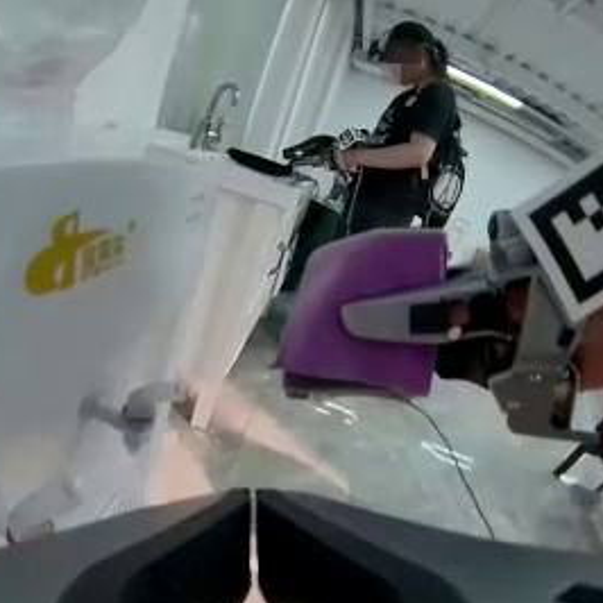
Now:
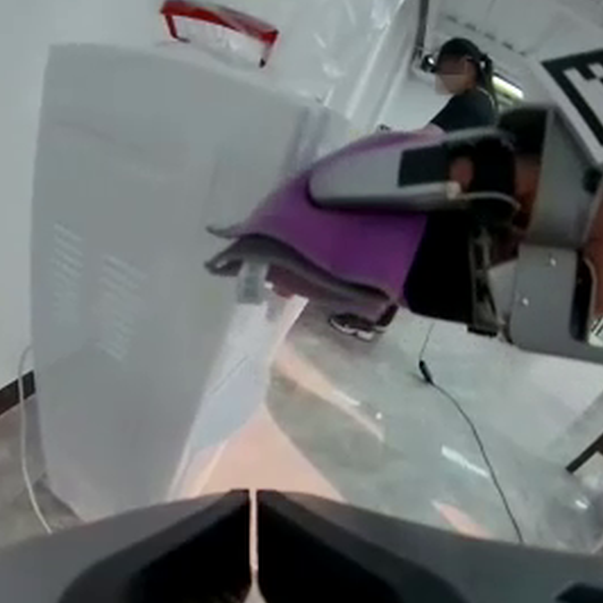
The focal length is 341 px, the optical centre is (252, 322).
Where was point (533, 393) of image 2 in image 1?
hidden
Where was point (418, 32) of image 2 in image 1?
[355, 22]
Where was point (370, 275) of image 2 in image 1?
moved
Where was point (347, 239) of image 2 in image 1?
moved
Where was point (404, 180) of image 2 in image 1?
moved
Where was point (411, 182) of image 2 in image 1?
moved
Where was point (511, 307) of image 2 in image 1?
moved
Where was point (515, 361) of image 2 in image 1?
hidden
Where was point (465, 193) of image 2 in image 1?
moved
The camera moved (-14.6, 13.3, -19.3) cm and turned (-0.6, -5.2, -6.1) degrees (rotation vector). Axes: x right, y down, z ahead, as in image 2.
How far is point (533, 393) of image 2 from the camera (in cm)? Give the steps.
Same point in image 1: hidden, so can't triangulate
Depth by eye: about 213.9 cm
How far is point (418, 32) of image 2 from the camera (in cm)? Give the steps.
Same point in image 1: (355, 22)
Lens distortion: too large to triangulate
Depth by eye: about 313.3 cm
